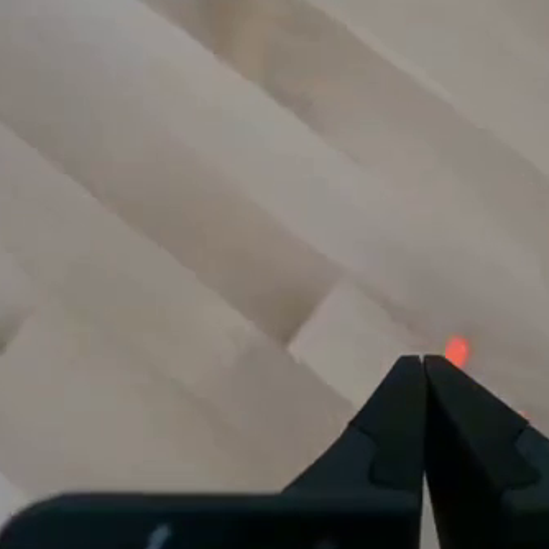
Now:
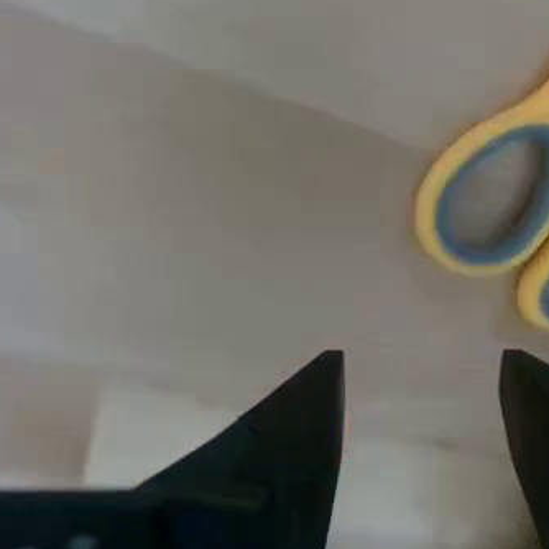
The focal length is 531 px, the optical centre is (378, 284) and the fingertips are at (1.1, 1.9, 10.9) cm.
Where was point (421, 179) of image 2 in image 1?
out of view
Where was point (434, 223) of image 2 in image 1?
out of view
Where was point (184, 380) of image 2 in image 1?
[388, 299]
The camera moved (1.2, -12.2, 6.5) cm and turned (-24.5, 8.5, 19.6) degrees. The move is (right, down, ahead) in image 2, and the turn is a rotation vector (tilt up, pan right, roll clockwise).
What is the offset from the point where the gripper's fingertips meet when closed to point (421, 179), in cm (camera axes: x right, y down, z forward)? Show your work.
Same point in image 1: out of view, so can't triangulate
Depth ≈ 14.5 cm
Right of the camera = (x - centre x) * depth / focal length = (421 - 378) * 14.5 / 531 = 1.2 cm
Down from the camera = (y - centre y) * depth / focal length = (179 - 284) * 14.5 / 531 = -2.9 cm
Offset = (right, down, depth) - fingertips = (1.2, -2.9, 14.5) - (1.1, 1.9, 10.9) = (0.1, -4.8, 3.6) cm
Between the fingers? no
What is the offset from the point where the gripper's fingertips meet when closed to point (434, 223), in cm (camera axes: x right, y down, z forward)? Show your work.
Same point in image 1: out of view, so can't triangulate
Depth ≈ 14.8 cm
Right of the camera = (x - centre x) * depth / focal length = (434 - 378) * 14.8 / 531 = 1.6 cm
Down from the camera = (y - centre y) * depth / focal length = (223 - 284) * 14.8 / 531 = -1.7 cm
Offset = (right, down, depth) - fingertips = (1.6, -1.7, 14.8) - (1.1, 1.9, 10.9) = (0.5, -3.6, 3.9) cm
Between the fingers? no
